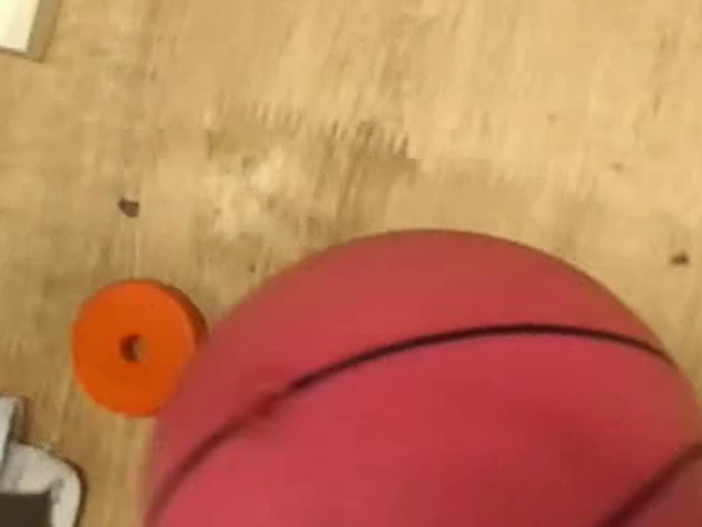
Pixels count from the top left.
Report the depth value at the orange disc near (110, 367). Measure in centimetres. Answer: 35.3 cm.
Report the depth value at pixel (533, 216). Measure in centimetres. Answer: 35.6 cm.
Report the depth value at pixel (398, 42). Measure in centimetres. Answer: 36.4 cm.
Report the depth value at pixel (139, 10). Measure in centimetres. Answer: 37.7 cm.
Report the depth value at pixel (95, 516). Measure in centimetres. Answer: 36.7 cm.
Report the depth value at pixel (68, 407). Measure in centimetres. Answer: 37.1 cm.
